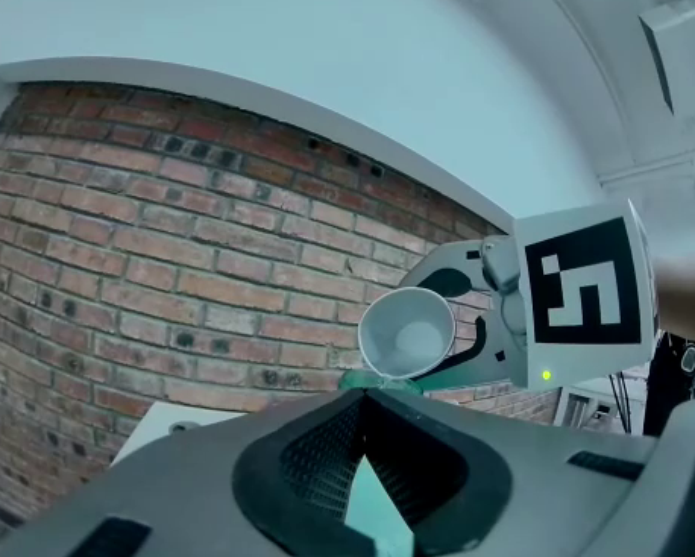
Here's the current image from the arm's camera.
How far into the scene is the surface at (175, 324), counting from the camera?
Roughly 42.2 cm
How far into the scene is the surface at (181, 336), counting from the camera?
Roughly 42.5 cm
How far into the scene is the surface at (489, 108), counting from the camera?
Roughly 66.9 cm
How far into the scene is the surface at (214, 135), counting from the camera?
Roughly 46.0 cm
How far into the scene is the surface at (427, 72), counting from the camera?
Roughly 54.7 cm
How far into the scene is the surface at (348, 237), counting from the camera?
Roughly 58.1 cm
